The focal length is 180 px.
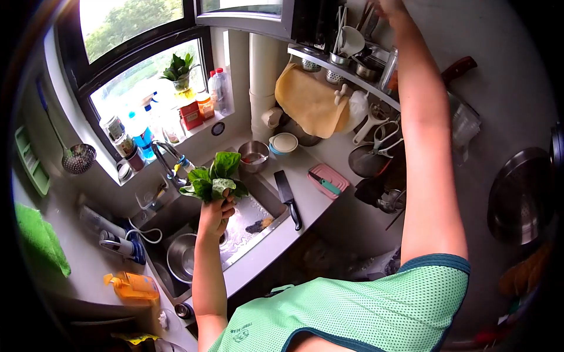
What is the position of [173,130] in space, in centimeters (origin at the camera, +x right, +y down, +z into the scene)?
(-46.4, -15.5, 61.5)

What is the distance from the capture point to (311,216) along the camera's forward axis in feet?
2.342

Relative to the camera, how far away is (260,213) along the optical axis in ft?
2.972

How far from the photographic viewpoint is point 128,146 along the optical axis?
0.485 metres

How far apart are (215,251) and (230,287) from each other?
312 mm

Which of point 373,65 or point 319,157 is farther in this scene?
point 319,157

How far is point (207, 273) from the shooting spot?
29.3cm

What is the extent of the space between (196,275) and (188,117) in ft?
2.157

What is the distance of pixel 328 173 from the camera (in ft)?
2.673

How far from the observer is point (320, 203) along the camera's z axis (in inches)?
29.95

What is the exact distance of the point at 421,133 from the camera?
17.8 cm

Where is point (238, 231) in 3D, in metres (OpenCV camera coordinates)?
(-0.248, 0.312, 0.833)

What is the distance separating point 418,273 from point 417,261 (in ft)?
0.050

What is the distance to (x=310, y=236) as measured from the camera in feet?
4.657

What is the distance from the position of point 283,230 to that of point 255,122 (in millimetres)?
490

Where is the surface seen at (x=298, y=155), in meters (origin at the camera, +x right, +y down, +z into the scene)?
(0.052, -0.065, 0.877)

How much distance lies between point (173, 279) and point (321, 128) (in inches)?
37.61

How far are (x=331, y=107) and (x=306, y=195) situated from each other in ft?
1.330

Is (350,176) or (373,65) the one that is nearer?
(373,65)

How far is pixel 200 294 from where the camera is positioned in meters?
0.272
